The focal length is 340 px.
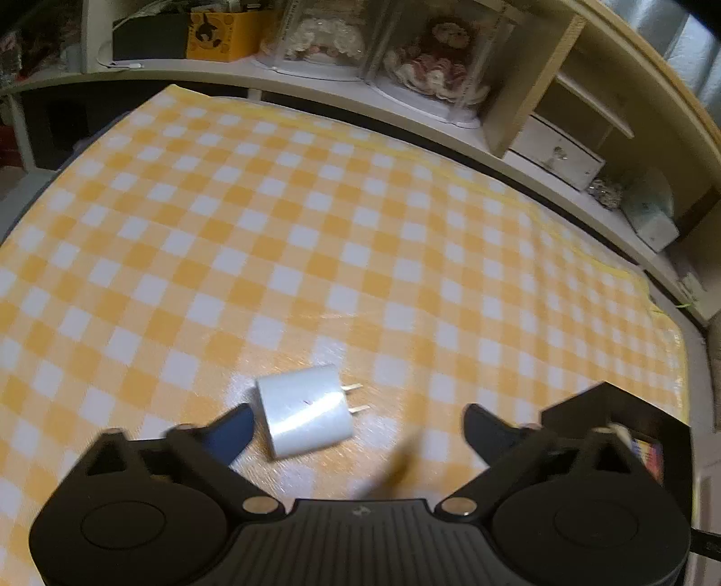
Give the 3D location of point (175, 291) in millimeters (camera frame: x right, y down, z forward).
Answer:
(-113, -24, 186)

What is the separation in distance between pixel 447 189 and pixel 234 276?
216 millimetres

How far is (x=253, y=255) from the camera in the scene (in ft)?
0.70

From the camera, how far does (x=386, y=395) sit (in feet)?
0.67

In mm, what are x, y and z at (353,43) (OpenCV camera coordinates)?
(-9, -416, 361)

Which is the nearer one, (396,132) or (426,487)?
(426,487)

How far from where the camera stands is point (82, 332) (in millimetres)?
152

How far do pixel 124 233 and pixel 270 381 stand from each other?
6.03 inches

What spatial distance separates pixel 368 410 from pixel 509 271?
0.609 ft

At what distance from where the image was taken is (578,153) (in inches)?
15.49

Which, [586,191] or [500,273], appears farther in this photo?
[586,191]

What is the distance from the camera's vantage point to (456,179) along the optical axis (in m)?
0.31

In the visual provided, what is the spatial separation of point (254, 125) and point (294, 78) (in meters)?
0.18

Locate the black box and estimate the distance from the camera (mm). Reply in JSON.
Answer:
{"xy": [631, 419], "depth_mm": 221}

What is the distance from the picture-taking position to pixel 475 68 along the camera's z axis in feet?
1.08

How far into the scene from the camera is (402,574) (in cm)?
4.3

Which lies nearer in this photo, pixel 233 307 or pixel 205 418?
pixel 205 418

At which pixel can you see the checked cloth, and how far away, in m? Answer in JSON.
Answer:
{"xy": [316, 226], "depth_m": 0.241}

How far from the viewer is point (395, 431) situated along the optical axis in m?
0.20
